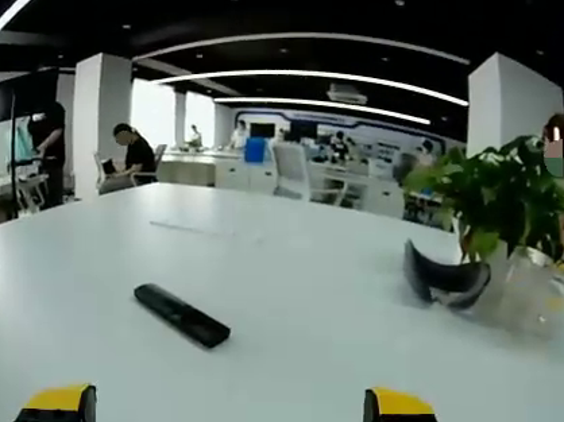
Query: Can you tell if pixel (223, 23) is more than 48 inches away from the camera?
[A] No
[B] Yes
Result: B
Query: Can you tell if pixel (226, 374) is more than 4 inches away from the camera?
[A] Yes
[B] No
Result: A
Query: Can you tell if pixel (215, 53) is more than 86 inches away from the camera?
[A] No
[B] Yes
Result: B
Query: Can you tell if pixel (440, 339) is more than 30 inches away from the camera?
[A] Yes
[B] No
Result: B
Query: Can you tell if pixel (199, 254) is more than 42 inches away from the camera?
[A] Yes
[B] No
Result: B
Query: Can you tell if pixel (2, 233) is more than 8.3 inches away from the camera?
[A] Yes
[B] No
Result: A
